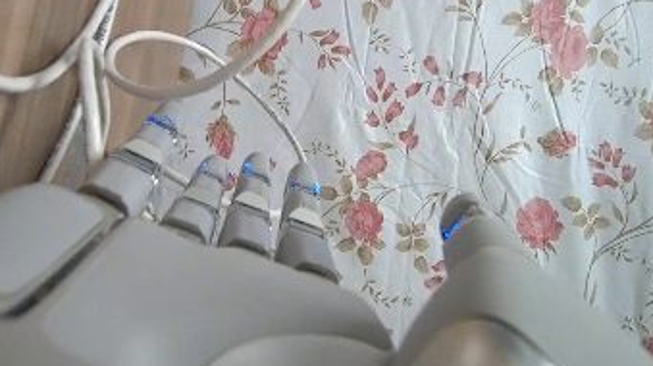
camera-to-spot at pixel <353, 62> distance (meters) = 0.529
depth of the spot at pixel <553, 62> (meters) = 0.580
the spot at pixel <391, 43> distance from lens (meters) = 0.536
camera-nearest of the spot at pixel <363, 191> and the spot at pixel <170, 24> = spot at pixel <170, 24>
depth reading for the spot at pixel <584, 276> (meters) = 0.619
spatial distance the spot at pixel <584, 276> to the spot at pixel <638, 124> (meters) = 0.193
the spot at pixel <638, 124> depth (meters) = 0.606
